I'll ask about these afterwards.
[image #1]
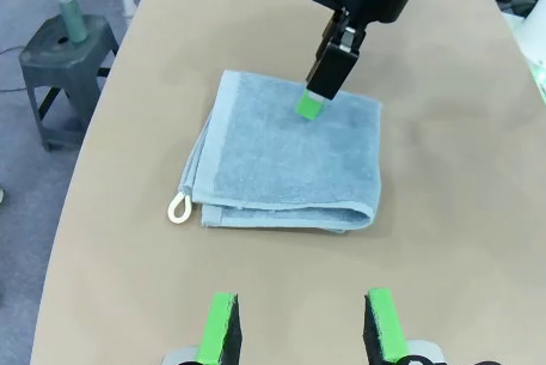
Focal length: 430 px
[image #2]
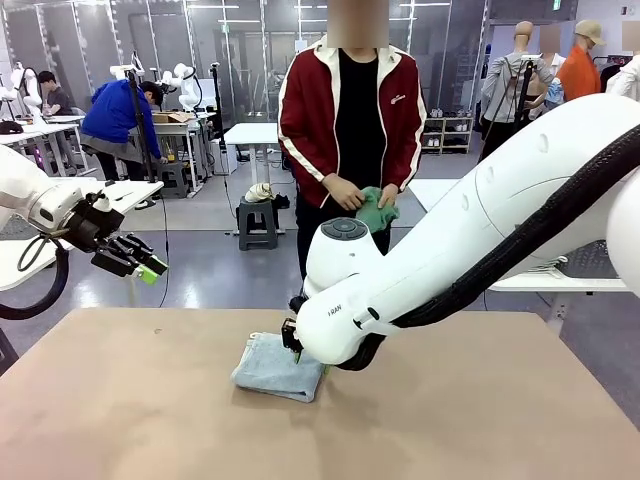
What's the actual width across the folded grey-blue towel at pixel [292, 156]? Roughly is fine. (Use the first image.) I'd estimate 0.20 meters.
